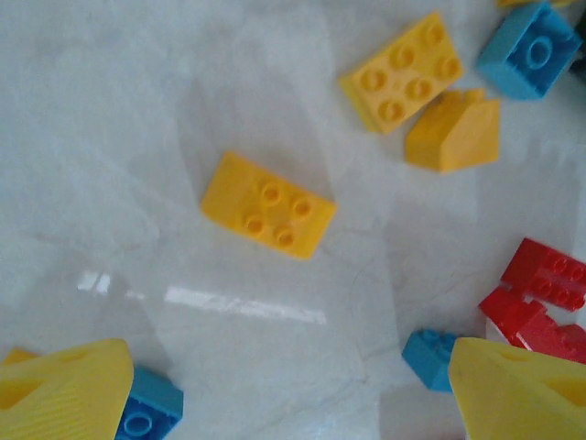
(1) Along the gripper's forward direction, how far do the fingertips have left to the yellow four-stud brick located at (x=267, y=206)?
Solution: Estimated 8.2 centimeters.
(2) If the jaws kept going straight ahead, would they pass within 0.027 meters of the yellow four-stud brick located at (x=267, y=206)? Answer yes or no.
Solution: Yes
